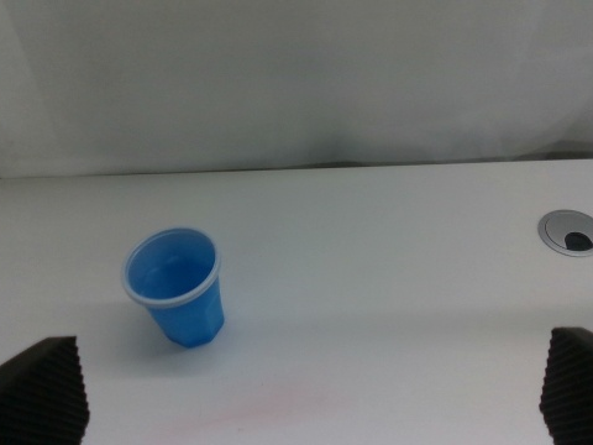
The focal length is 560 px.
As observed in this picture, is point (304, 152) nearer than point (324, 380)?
No

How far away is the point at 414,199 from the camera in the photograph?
0.55 metres

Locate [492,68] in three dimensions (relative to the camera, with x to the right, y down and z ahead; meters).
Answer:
(0.189, -0.148, 0.544)

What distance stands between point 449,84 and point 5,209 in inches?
18.71

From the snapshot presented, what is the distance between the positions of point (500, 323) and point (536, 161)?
0.21 m

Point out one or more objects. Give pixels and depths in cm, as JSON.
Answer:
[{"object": "round grommet", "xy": [572, 231], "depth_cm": 50.8}]

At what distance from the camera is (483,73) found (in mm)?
547

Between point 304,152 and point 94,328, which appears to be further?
point 304,152

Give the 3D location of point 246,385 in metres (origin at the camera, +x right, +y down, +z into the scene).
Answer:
(-0.038, 0.124, 0.424)

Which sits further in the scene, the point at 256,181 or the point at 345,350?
the point at 256,181

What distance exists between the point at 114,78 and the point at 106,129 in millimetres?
65

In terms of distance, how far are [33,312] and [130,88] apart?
0.23m

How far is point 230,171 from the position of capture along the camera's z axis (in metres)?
0.62

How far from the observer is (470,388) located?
1.345ft

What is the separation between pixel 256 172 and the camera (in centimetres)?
59.1

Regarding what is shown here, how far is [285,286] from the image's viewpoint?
0.49 metres

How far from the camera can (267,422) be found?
40.4cm

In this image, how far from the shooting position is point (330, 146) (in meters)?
0.60
